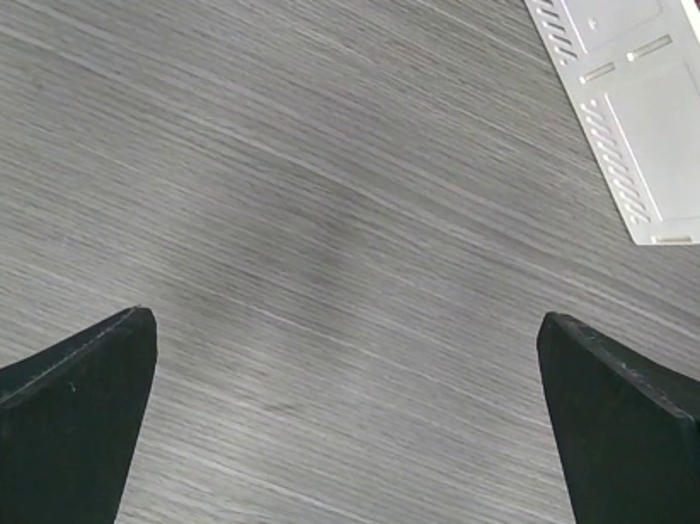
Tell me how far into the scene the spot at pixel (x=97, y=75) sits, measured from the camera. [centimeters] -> 27.3 cm from the camera.
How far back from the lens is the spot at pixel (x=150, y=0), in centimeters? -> The spot at pixel (x=150, y=0) sits about 27.6 cm away.
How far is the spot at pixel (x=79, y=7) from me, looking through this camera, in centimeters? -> I'd estimate 27.1 cm.
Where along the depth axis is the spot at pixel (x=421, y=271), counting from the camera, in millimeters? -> Maybe 299 mm.
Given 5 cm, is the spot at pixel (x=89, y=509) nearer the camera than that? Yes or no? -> No.
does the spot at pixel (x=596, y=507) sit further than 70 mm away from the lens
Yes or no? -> Yes.
